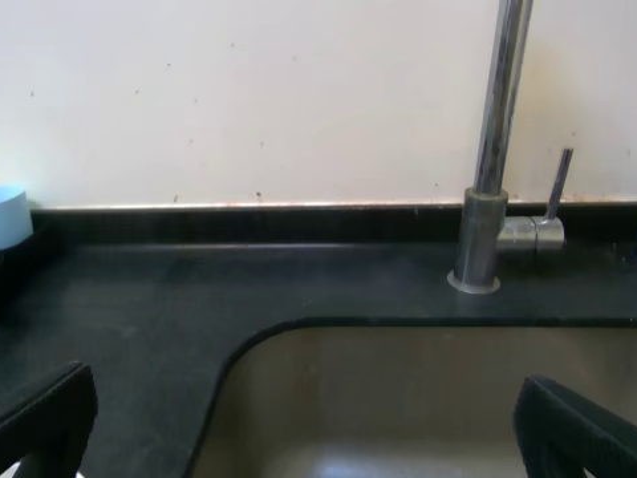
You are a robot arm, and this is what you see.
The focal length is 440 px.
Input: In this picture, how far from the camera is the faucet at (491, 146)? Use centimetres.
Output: Estimated at 36.2 cm.
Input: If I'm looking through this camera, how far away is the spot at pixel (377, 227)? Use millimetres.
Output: The camera is 492 mm from the spot at pixel (377, 227).
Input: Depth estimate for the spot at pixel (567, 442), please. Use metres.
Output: Maybe 0.079 m.
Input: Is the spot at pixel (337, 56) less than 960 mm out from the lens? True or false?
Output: True
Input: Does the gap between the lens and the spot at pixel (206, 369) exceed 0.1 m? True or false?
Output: True
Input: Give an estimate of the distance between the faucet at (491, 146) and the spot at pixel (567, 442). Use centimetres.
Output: I'd say 31.9 cm.
